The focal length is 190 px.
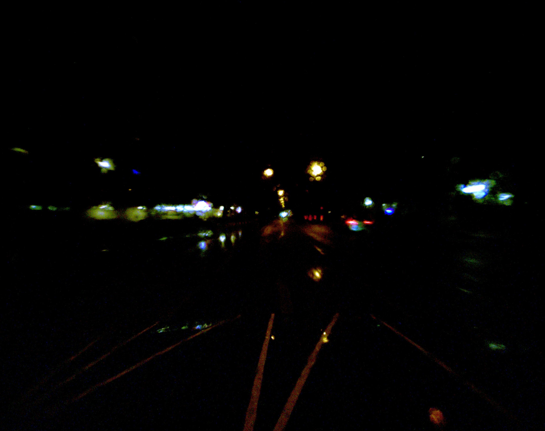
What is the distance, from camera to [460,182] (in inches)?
1348

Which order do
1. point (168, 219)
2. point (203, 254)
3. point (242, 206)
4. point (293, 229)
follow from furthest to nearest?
1. point (242, 206)
2. point (168, 219)
3. point (293, 229)
4. point (203, 254)

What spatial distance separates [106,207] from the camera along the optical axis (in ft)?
91.9

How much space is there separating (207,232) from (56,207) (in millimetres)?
20823

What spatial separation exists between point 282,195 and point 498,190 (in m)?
47.0

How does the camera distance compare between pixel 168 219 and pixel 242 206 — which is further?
pixel 242 206

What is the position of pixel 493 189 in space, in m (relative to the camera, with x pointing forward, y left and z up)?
(32.57, -37.38, 4.79)

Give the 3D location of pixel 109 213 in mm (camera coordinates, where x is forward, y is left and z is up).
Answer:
(27977, 24068, 556)

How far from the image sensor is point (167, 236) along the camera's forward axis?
55.7 feet

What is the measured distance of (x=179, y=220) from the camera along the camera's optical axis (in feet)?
98.2

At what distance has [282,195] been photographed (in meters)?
63.5

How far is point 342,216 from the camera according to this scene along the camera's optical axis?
4852 centimetres

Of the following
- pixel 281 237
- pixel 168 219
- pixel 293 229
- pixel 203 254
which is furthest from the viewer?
pixel 168 219

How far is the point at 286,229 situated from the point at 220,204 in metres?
17.1

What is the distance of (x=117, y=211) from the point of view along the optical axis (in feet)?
95.8

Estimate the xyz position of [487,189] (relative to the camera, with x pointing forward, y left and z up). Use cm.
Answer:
(3281, -3675, 475)

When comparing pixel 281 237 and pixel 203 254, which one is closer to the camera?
pixel 203 254

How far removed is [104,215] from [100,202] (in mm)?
1952

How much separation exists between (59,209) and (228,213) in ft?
68.2

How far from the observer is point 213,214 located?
1478 inches

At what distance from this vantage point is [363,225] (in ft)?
46.8

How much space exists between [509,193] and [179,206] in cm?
5574
